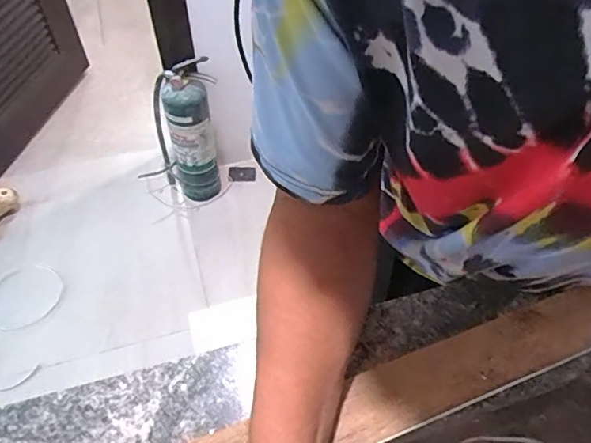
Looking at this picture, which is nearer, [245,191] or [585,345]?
[585,345]

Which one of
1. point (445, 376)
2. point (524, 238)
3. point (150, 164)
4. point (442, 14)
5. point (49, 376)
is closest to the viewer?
point (442, 14)

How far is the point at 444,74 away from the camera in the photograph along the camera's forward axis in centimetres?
22.5

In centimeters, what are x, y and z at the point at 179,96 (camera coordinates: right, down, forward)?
(-31.1, -33.8, 131.1)

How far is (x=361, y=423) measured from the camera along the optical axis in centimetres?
34.3

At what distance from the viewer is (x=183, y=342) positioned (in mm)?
1399

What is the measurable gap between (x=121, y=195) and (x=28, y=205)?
0.932 feet

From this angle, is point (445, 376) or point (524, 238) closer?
point (524, 238)

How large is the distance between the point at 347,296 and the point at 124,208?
137.9cm

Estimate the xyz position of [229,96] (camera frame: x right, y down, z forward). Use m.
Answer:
(-0.195, -0.368, 1.429)

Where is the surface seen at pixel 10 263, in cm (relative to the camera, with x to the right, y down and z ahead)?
(-83.7, 12.2, 142.4)

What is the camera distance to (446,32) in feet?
0.703

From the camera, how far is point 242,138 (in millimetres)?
1602

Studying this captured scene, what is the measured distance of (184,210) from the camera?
63.35 inches

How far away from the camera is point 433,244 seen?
36.3 cm

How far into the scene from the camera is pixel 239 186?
1627mm

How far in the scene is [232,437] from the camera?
33.8 centimetres

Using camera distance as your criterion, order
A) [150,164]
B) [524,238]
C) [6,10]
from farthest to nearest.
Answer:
[150,164], [6,10], [524,238]

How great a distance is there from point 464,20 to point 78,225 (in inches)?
59.79

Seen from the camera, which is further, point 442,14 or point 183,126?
point 183,126

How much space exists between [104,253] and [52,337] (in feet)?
0.924

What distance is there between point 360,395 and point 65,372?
45.92 inches

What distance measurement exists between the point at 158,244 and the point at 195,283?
0.175m
